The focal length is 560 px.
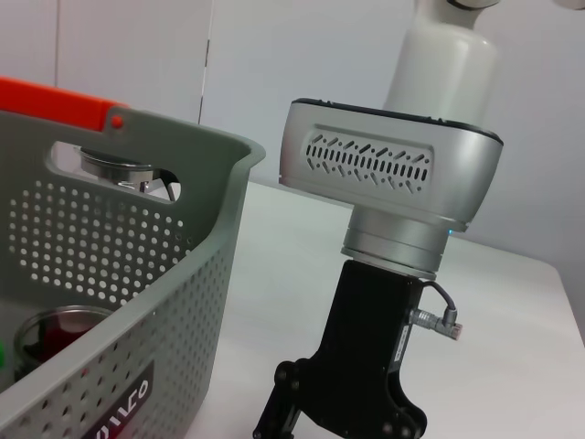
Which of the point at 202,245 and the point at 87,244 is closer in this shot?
the point at 202,245

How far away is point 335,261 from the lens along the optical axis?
0.692m

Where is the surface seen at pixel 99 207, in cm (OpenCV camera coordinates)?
(-14.4, -1.2, 43.2)

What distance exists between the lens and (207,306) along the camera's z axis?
0.340 metres

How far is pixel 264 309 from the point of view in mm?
554

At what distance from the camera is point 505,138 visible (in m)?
0.815

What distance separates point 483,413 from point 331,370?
0.738 ft

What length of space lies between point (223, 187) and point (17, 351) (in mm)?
171

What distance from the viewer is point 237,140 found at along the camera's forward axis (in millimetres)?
380

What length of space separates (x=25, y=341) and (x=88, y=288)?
0.079 m

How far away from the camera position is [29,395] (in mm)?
173

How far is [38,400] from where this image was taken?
0.571 feet

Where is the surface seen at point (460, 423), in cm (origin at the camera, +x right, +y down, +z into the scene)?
(13.8, 15.9, 44.5)

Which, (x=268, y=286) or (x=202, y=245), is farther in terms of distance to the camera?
(x=268, y=286)

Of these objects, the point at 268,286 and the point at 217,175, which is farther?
the point at 268,286

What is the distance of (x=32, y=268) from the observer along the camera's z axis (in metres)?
0.457

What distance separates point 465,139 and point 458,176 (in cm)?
1.8

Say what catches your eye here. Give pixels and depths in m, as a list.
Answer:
- bin wall (137, 274): 0.445 m
